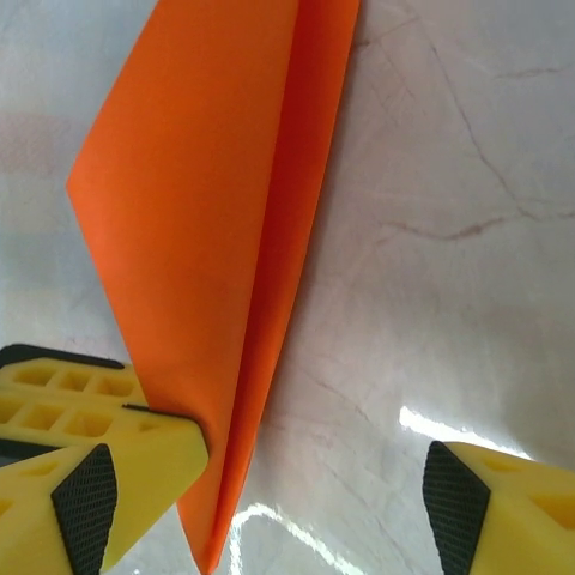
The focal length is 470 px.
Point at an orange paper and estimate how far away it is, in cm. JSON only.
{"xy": [197, 179], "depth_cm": 11.1}
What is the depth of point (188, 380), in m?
0.13
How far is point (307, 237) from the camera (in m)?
0.13
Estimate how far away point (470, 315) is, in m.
0.10
